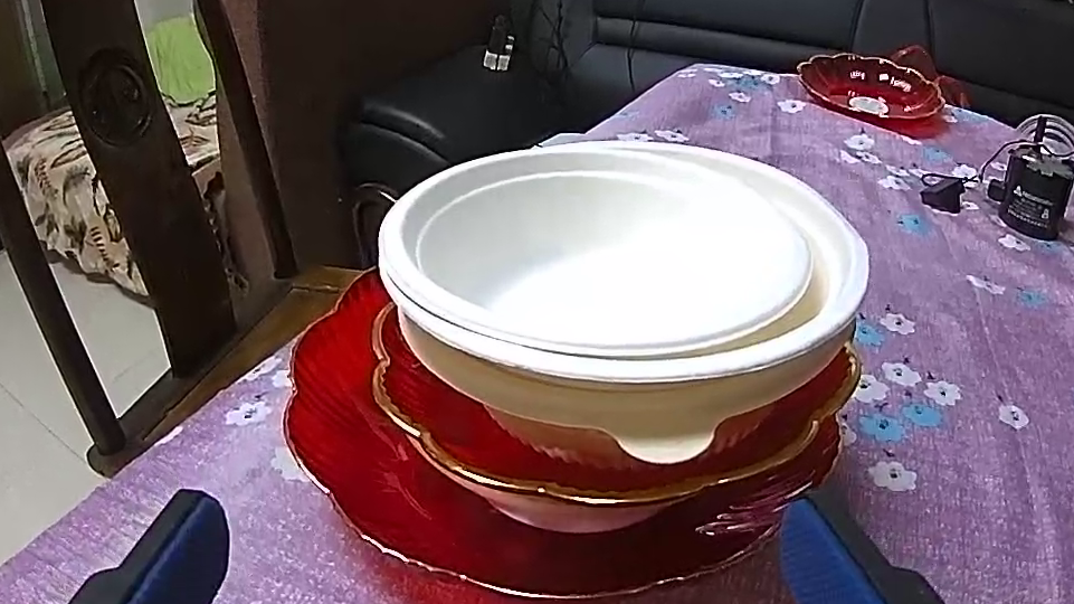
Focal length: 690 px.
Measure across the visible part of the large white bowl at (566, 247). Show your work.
True span: about 12.8 cm
Opposite edges: (384, 220), (808, 282)
Span in the image = sqrt((808 - 384)^2 + (282 - 220)^2) = 429 px
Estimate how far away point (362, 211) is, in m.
1.494
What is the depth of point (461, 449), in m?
0.186
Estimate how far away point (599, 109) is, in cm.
157.8
